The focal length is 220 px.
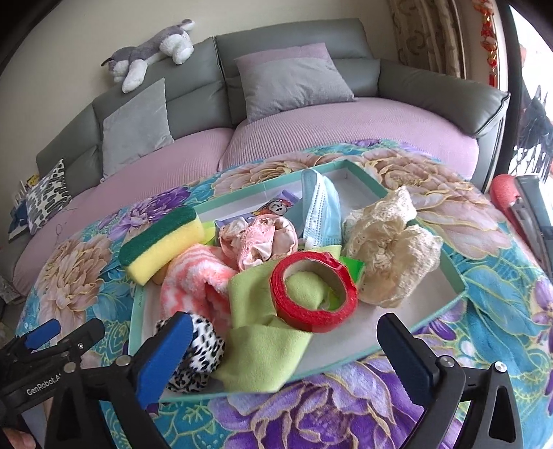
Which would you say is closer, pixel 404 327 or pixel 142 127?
pixel 404 327

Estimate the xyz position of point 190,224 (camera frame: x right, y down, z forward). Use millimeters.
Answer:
(-83, -1, 203)

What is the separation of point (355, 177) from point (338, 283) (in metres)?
0.189

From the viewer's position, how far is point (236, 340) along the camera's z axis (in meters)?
0.123

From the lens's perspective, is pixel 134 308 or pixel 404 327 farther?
pixel 134 308

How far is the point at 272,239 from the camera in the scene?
0.608 feet

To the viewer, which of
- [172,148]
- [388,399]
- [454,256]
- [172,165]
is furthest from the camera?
[172,148]

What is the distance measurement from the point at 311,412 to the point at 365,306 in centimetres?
9.5

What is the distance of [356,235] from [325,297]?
0.203 ft

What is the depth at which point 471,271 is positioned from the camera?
0.144 meters

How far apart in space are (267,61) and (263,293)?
35.28 inches

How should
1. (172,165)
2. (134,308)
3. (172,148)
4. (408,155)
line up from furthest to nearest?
(172,148), (172,165), (408,155), (134,308)

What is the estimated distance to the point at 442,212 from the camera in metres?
0.202

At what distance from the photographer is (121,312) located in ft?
0.707

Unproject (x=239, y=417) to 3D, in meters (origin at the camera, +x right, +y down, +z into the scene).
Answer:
(-0.029, 0.141, 0.116)

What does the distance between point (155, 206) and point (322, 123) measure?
0.449 metres

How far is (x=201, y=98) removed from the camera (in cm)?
86.5

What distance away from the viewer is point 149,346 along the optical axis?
2.79 inches

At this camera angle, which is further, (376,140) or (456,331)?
(376,140)

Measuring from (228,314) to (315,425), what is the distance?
0.353 feet

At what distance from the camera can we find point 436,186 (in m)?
0.242

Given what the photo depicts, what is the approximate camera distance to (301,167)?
0.368 meters

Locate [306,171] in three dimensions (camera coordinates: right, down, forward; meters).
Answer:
(0.029, -0.052, 0.213)
